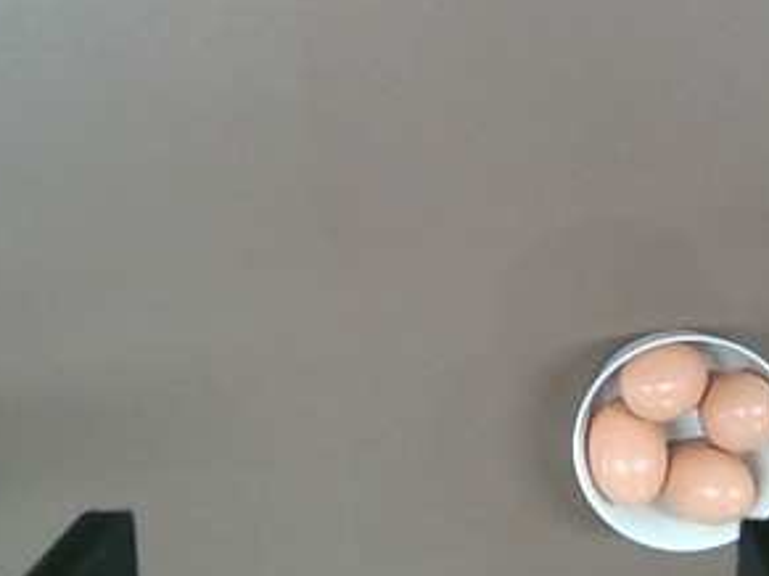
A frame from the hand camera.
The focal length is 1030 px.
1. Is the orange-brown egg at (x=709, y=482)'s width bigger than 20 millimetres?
Yes.
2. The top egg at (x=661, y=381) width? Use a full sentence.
The true width of the top egg at (x=661, y=381) is 46 millimetres.
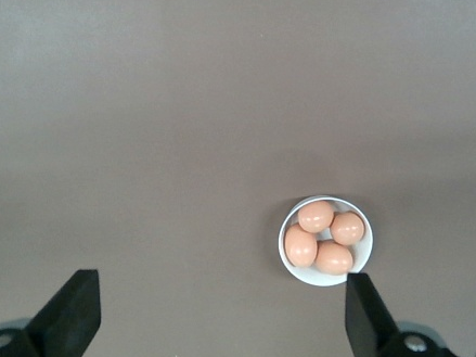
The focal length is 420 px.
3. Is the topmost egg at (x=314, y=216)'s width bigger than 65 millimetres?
No.
